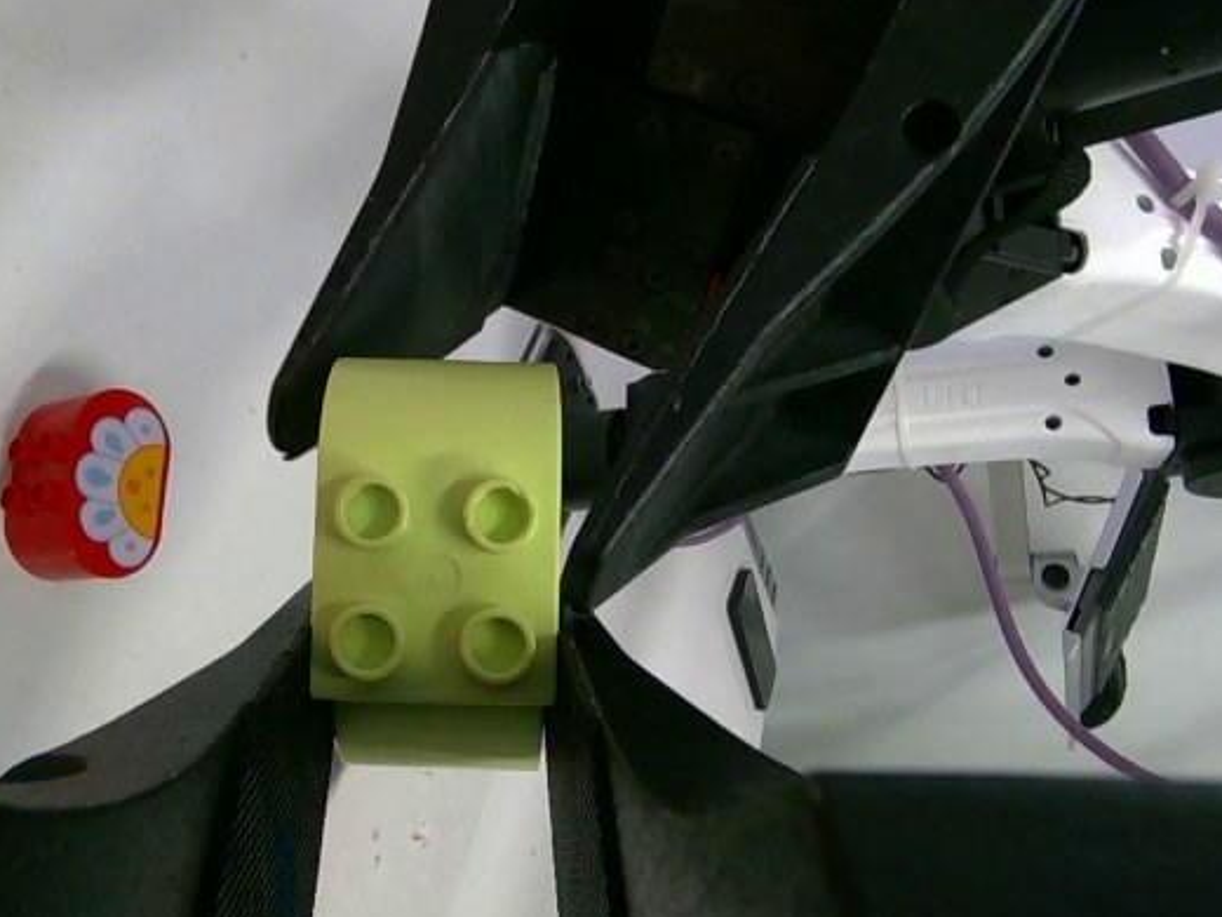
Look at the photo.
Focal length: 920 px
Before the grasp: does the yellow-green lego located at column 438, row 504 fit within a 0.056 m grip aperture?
Yes

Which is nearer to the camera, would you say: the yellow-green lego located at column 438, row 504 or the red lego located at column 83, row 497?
The yellow-green lego

